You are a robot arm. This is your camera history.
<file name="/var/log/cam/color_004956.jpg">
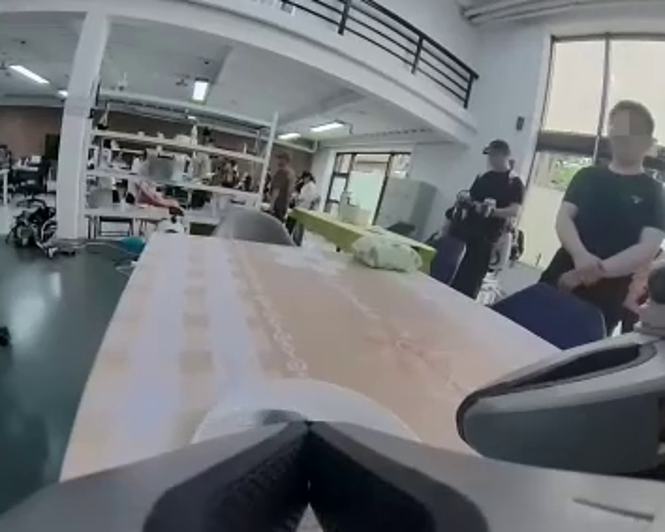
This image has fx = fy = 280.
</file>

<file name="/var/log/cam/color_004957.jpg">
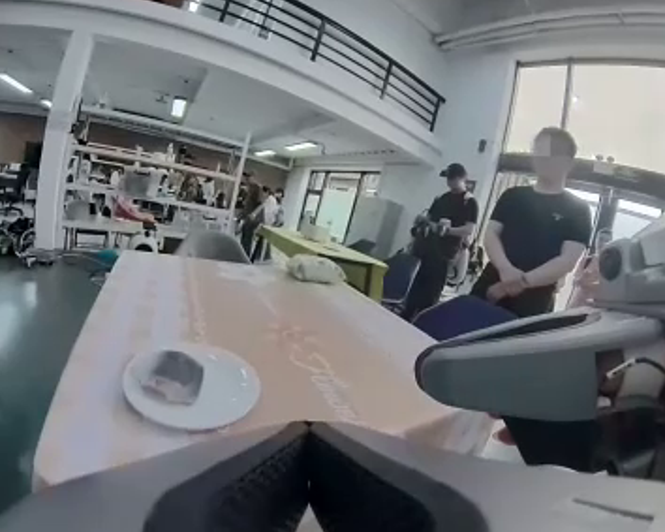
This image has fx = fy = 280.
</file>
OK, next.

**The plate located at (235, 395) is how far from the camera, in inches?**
10.9 in or so.

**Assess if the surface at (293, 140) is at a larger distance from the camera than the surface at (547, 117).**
yes

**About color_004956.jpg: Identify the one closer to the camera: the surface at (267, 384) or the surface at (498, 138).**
The surface at (267, 384) is in front.

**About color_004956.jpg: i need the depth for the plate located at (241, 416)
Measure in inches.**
That's 6.3 in.

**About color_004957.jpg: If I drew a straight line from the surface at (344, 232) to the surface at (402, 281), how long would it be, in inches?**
Around 141.4 in.

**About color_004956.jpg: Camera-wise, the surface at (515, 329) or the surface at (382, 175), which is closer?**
The surface at (515, 329), I think.

